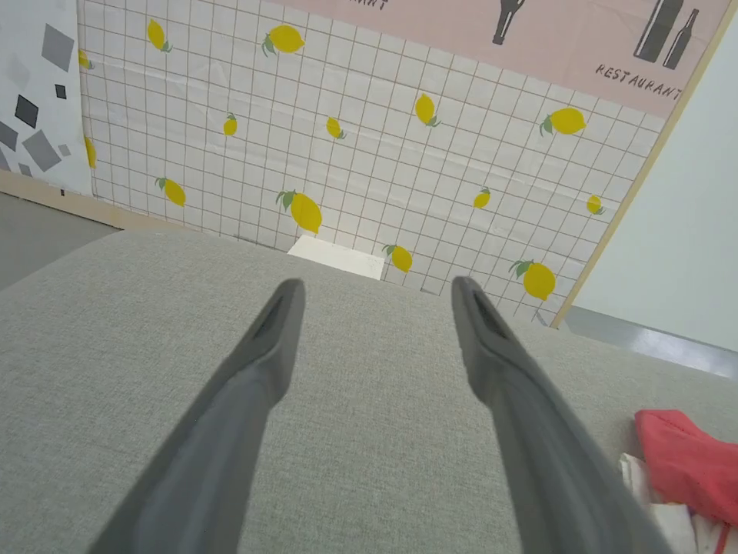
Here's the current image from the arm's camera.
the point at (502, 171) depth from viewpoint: 0.799 m
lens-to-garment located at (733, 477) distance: 0.211 m
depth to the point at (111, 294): 0.299 m
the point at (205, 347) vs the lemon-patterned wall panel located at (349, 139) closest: the point at (205, 347)
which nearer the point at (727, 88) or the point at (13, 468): the point at (13, 468)
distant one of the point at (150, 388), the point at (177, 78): the point at (177, 78)
